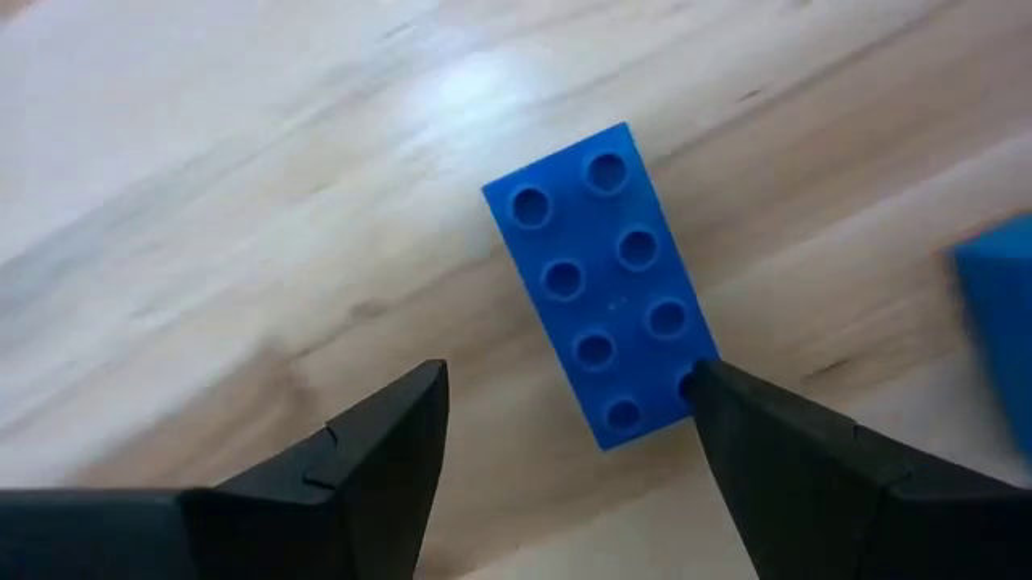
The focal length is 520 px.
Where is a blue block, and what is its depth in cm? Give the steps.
Pixel: (574, 207)
Endpoints: (553, 155), (672, 421)
Size in the image = √((672 - 553)² + (421 - 155)²) = 291 px
Physical size ≈ 6.0 cm
Depth = focal length · physical size / size in the image = 520 · 6.0 / 291 = 10.7 cm
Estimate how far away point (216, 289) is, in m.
0.128
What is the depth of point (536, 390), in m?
0.131
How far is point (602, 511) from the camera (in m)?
0.138
